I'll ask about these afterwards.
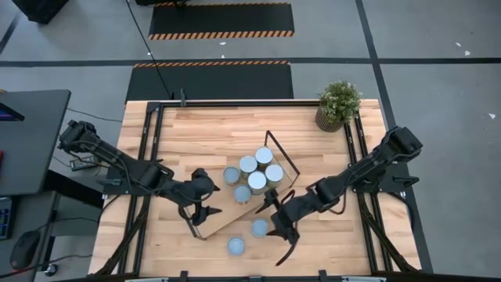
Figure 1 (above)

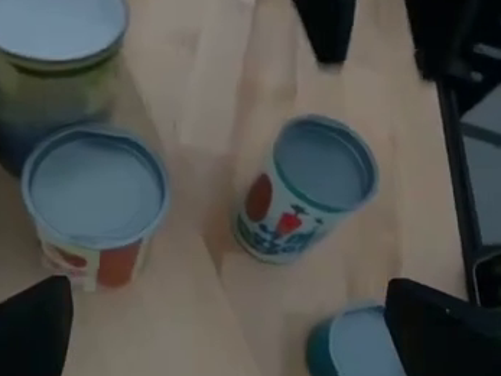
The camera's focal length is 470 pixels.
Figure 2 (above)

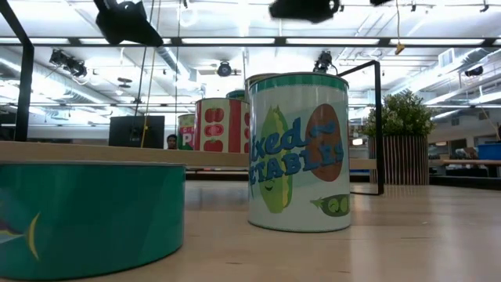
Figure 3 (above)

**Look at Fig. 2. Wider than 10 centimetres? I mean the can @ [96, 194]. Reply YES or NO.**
NO.

